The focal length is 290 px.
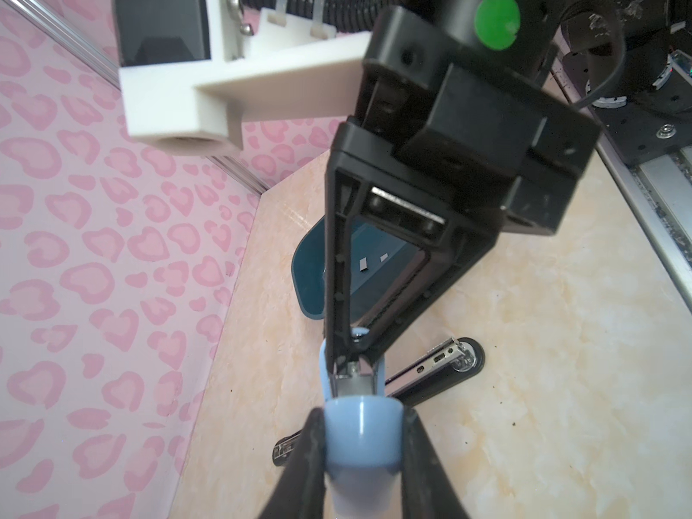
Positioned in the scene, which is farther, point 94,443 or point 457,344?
point 94,443

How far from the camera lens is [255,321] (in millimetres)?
594

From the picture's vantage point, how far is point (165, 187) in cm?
69.7

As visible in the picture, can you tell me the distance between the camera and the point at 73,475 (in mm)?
461

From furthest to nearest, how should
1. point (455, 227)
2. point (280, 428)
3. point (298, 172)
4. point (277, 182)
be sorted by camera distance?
point (277, 182) → point (298, 172) → point (280, 428) → point (455, 227)

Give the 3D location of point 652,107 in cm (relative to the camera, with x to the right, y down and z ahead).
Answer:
(30.9, -14.3, 27.5)

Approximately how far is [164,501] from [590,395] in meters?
0.670

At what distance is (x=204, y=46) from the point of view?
0.307 ft

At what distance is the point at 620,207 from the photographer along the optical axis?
268mm

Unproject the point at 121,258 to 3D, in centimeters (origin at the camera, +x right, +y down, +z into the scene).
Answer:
(-43.6, -0.1, 59.2)

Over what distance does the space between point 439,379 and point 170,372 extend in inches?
21.42

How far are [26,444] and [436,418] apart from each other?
0.572m

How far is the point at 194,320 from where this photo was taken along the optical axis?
66.3 centimetres

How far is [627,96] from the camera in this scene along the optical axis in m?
0.291

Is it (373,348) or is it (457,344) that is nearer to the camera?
(373,348)

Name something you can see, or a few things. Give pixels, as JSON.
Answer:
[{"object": "staples", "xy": [364, 264]}]

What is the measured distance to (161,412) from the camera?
22.36 inches

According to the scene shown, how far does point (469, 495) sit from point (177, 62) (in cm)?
33.7
